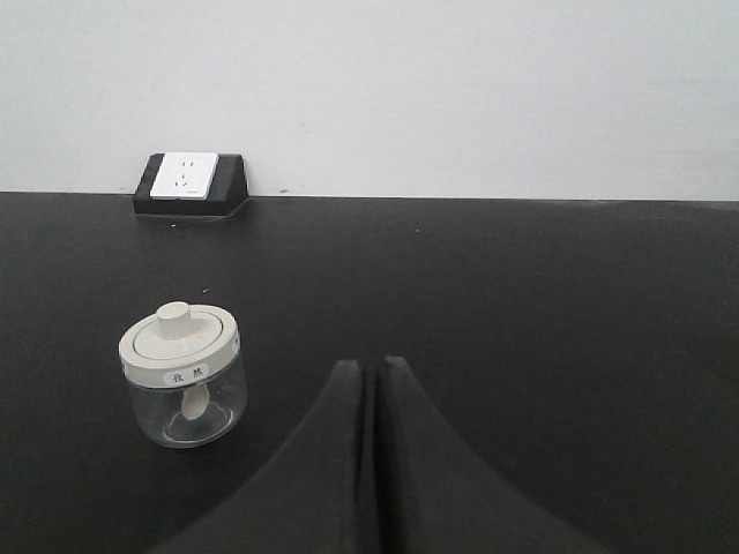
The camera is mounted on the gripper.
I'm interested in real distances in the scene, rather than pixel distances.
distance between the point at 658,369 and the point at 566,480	16.0 centimeters.
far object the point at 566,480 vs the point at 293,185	The point at 293,185.
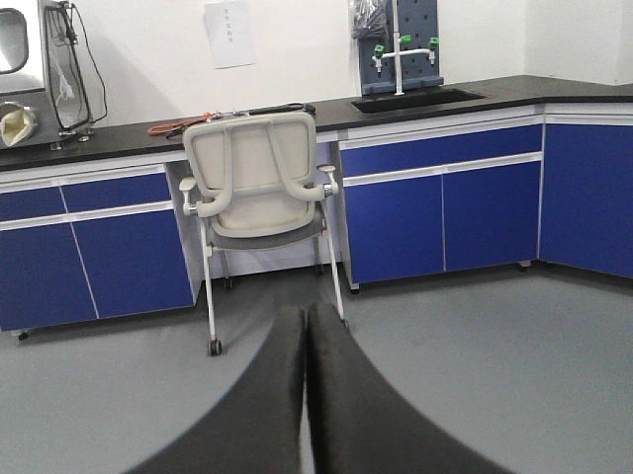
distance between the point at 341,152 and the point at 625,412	118.7 centimeters.
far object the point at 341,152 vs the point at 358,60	The point at 358,60.
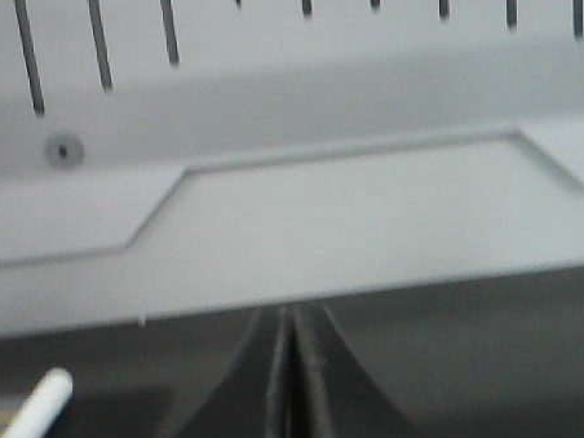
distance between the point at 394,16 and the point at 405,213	30.4 centimeters.
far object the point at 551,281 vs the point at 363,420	The point at 551,281.
